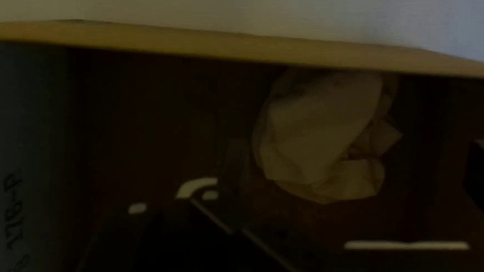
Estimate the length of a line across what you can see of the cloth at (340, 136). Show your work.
Real span ≈ 19.2 cm
Edge pixels: (253, 133), (397, 139)
Span in pixels = √((397 - 253)² + (139 - 133)²) = 144 px
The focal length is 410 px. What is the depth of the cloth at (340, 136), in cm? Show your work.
Depth = focal length × real span / span in pixels = 410 × 19.2 / 144 = 54.7 cm
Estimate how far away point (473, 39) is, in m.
0.536
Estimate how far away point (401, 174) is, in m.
0.566
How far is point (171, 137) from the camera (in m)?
0.546
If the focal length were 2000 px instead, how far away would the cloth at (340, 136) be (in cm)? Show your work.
Depth = focal length × real span / span in pixels = 2000 × 19.2 / 144 = 266.7 cm
